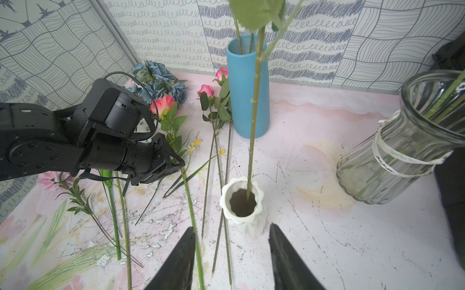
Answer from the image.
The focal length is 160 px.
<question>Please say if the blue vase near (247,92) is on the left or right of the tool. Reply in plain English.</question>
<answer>To line up with the blue vase near (247,92), the gripper must shift right.</answer>
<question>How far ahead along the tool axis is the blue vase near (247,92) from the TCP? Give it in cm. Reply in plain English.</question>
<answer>The fingertips would come level with the blue vase near (247,92) after a forward move of 26.2 cm.</answer>
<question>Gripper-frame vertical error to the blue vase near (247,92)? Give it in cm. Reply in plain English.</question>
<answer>In the gripper's own frame, the vertical correction needed to align with the blue vase near (247,92) is 2.6 cm up.</answer>
